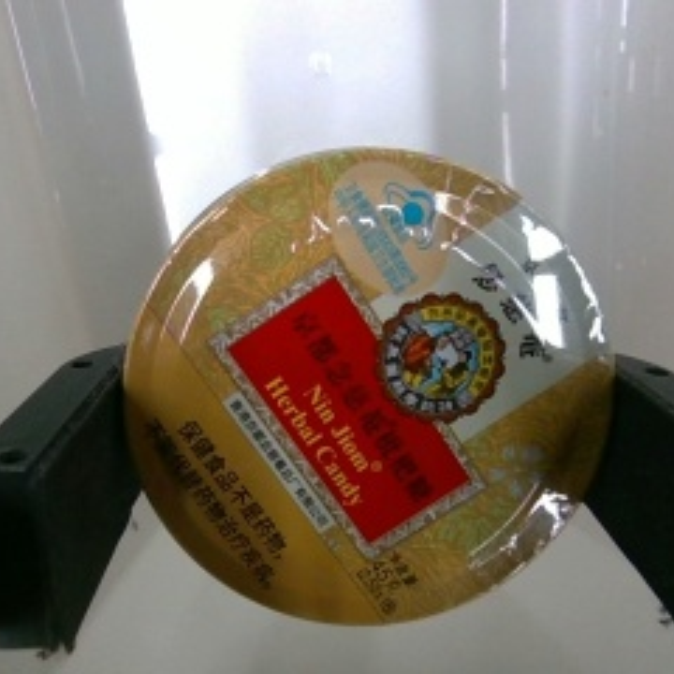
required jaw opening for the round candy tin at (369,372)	7 cm
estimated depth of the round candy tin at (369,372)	8 cm
